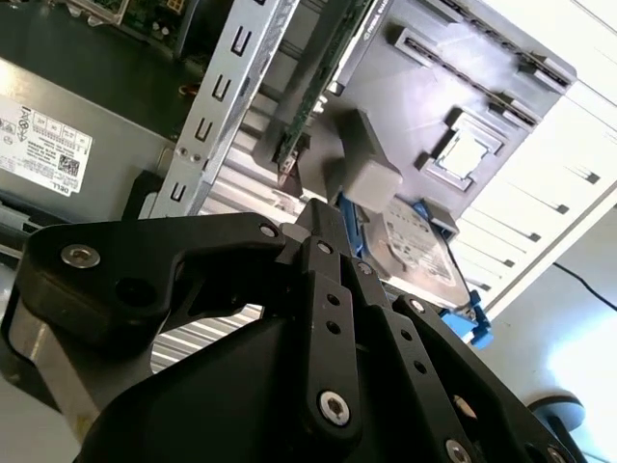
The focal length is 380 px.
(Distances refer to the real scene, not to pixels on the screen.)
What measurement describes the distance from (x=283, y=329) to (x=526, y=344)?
1.975m

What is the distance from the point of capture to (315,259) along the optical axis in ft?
0.370

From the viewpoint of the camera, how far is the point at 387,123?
344mm

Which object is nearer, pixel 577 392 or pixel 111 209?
pixel 111 209

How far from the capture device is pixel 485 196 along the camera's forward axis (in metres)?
0.389

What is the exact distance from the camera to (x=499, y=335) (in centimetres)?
167.9

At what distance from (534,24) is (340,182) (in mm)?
202

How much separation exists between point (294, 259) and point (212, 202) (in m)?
0.295

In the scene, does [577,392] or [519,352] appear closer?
[519,352]

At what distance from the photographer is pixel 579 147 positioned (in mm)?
362

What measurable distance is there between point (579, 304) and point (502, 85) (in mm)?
1649

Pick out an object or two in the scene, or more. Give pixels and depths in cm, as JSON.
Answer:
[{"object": "grey holder", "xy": [433, 87], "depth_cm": 32.7}, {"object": "ram", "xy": [310, 91], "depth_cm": 28.7}]

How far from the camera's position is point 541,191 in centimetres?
38.7

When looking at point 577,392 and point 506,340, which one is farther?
point 577,392

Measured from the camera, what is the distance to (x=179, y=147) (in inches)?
7.34

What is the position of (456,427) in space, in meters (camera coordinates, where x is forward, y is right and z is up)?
(0.069, 0.027, -0.036)

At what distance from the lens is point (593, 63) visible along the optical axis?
0.323 meters

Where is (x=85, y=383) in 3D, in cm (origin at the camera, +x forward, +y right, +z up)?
(6.1, -3.6, -2.5)
